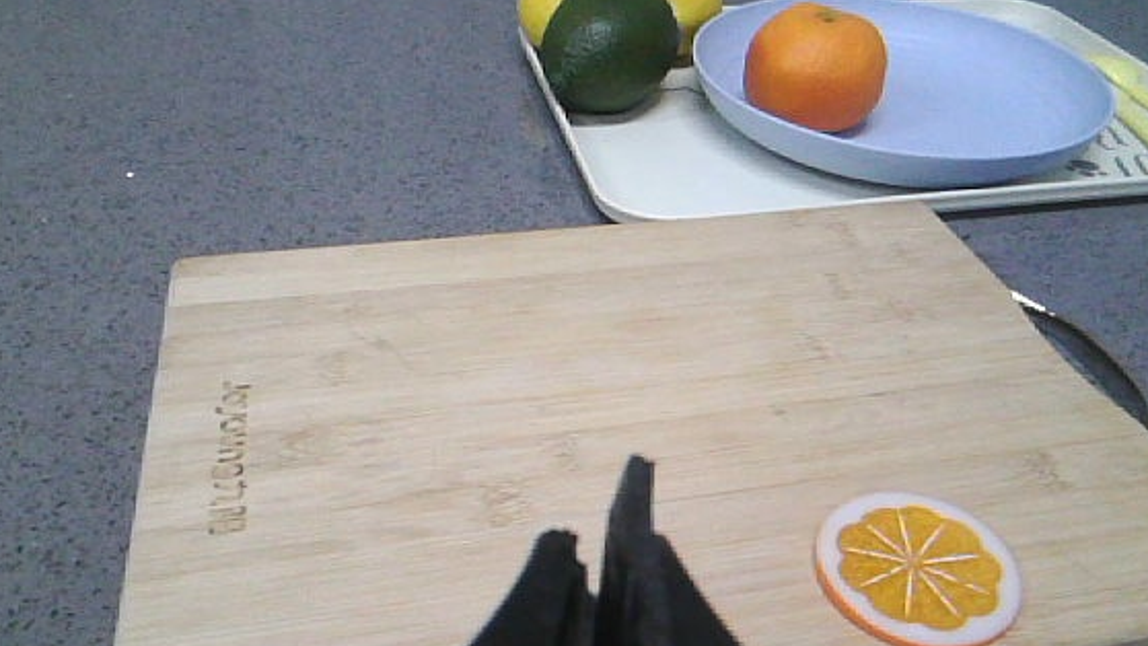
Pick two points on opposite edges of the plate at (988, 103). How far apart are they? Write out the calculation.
Physical size: about 21.4 cm
Edges: (697, 59), (1102, 126)
Size in pixels = sqrt((1102 - 697)^2 + (126 - 59)^2) = 411 px
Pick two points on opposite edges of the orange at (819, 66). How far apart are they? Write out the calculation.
Physical size: about 7.2 cm
Edges: (749, 45), (883, 86)
Size in pixels = sqrt((883 - 749)^2 + (86 - 45)^2) = 140 px
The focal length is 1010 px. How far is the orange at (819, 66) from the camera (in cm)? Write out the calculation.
Depth = focal length * physical size / size in pixels = 1010 * 7.2 / 140 = 51.9 cm
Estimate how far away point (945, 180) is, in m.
0.48
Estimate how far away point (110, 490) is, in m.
0.33
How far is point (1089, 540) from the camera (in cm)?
31.0
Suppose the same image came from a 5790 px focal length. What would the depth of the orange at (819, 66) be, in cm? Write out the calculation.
Depth = focal length * physical size / size in pixels = 5790 * 7.2 / 140 = 297.8 cm
